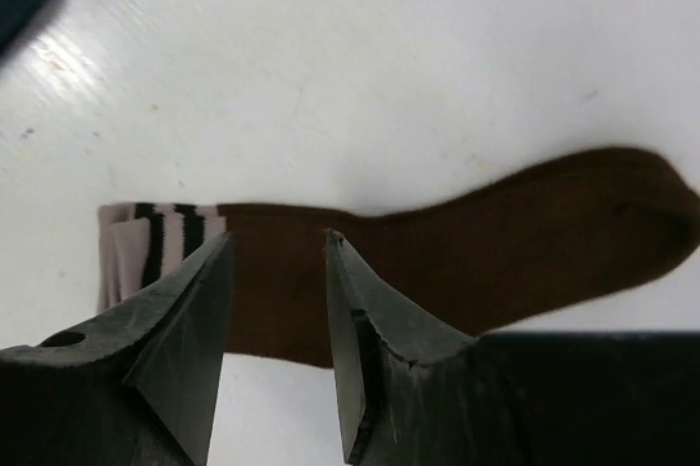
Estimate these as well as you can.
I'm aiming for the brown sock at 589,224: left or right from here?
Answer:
Looks like right.
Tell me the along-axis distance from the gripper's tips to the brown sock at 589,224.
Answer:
7.2cm ahead.
